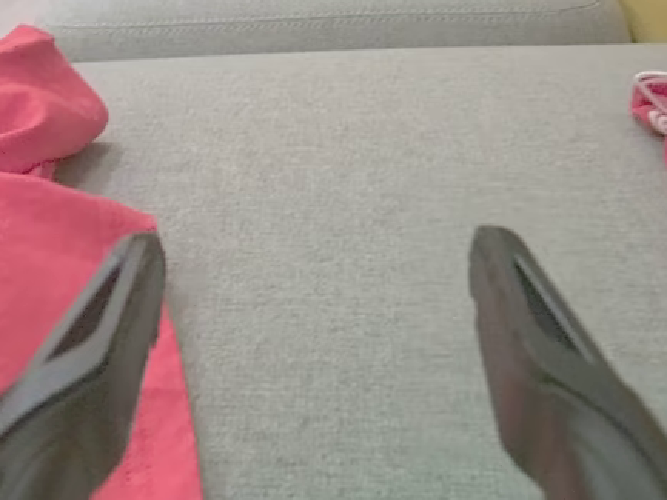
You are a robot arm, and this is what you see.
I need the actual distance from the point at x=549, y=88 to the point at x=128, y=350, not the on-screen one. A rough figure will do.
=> 0.35 m
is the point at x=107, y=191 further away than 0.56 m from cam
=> no
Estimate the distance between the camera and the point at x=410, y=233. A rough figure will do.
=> 0.28 m
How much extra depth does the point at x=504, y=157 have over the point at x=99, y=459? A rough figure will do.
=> 0.25 m
